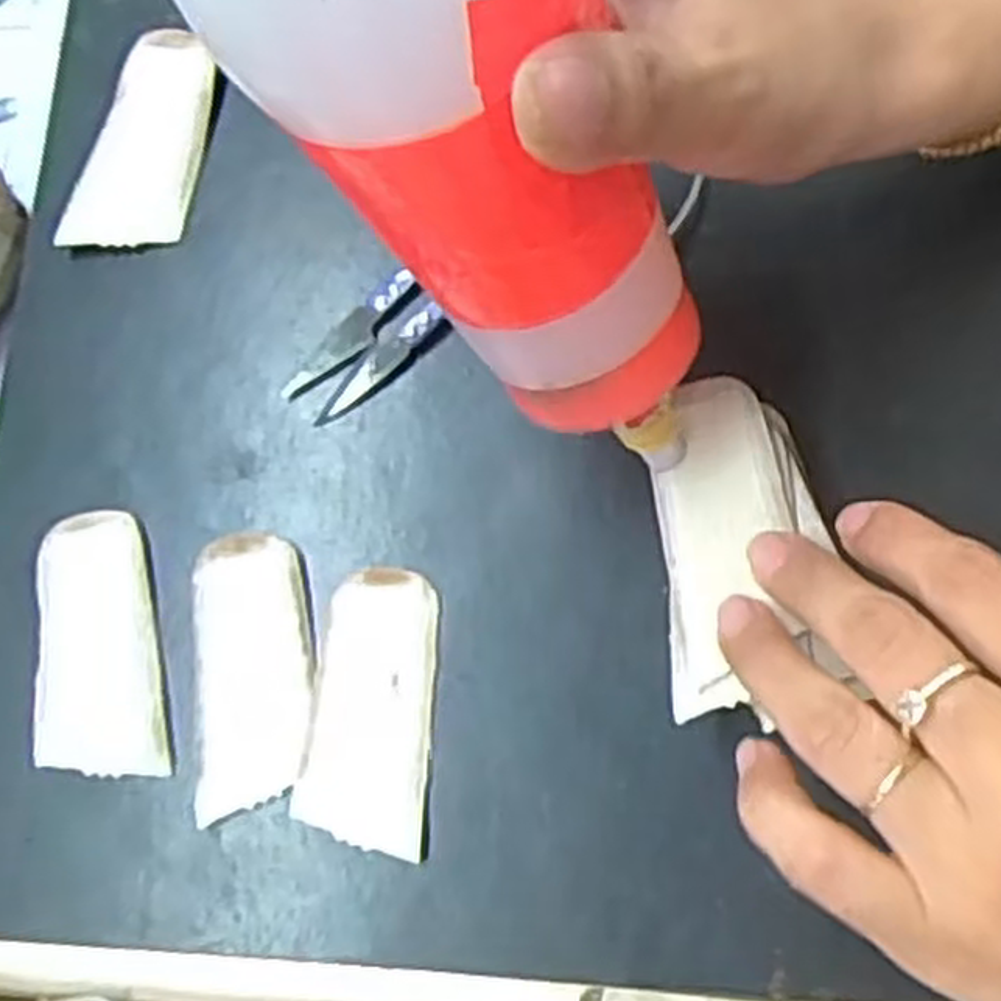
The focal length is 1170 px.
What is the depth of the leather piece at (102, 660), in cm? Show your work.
Edge pixels: (102, 511), (102, 778)
Actual span ~ 7.1 cm
Apparent span = 778 - 511 = 267 px
Depth = focal length * actual span / apparent span = 1170 * 7.1 / 267 = 31.1 cm
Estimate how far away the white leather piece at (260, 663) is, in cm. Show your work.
Edge pixels: (251, 533), (252, 810)
Actual span ~ 7.3 cm
Apparent span = sqrt((252 - 251)**2 + (810 - 533)**2) = 277 px
Depth = focal length * actual span / apparent span = 1170 * 7.3 / 277 = 30.8 cm
